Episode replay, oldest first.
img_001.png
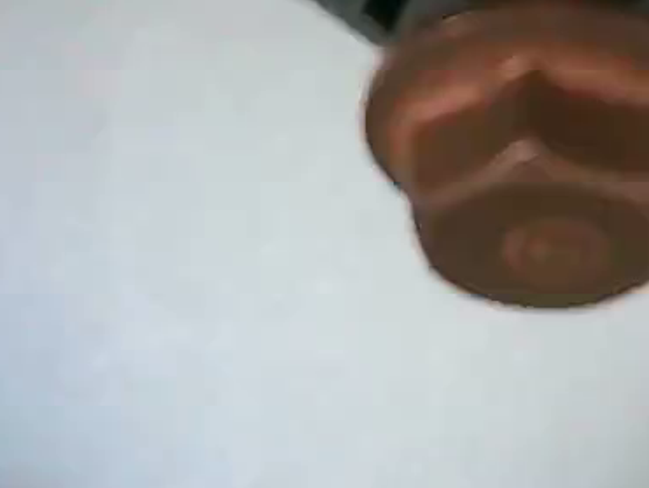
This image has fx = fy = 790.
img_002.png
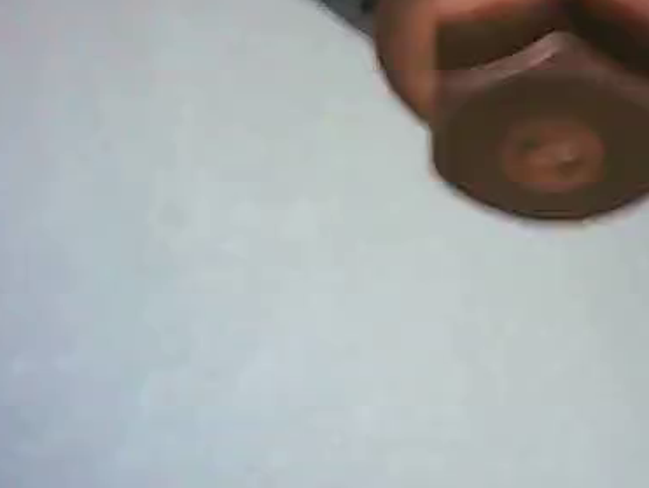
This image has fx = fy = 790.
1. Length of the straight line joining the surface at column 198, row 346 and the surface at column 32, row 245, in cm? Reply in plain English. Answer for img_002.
Close to 6.6 centimeters.
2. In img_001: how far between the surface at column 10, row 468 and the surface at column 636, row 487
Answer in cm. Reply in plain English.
Around 20.8 centimeters, point to point.
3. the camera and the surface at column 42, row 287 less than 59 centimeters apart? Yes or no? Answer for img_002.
yes
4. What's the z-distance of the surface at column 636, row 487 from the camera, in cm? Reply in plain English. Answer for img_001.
Roughly 26.1 centimeters.
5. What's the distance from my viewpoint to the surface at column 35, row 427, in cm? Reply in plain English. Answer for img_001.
27.0 centimeters.
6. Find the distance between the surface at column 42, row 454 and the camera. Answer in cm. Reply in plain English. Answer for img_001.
27.2 centimeters.
